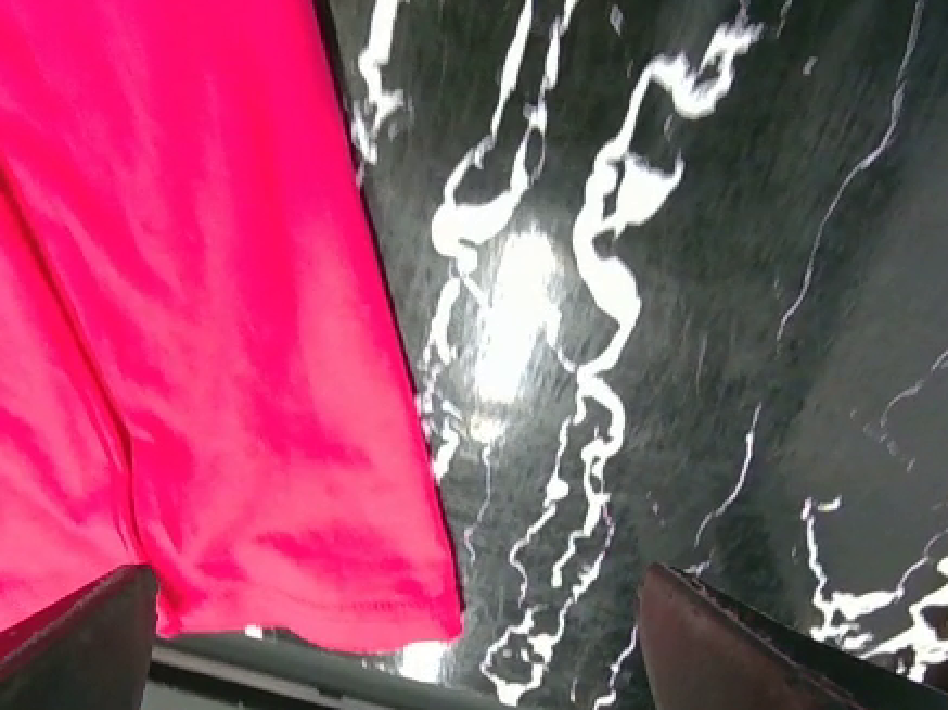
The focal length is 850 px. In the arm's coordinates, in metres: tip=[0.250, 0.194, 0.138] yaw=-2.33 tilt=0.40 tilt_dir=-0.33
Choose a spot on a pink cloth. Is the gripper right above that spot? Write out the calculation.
Pink cloth: pixel (31, 192)
Going straight down, the gripper lands at: (472, 335)
Offset right in the image ≈ -0.135 m
Offset up in the image ≈ 0.042 m
Image right, in the arm's axes = (cos(yaw), sin(yaw)) = (cos(-2.33), sin(-2.33)) = (-0.688, -0.725)
Image up, in the arm's axes = (-sin(yaw), cos(yaw)) = (0.725, -0.688)
Move = offset right · image right + offset up · image up = -0.135 · (-0.688, -0.725) + 0.042 · (0.725, -0.688) = (0.123, 0.069) m
New position = tip + move = (0.250, 0.194) + (0.123, 0.069) = (0.373, 0.263) m
Distance to move = √(0.123² + 0.069²) = 0.141 m
Lined up (within 0.02 m)? 0.141 ≥ 0.02, so no
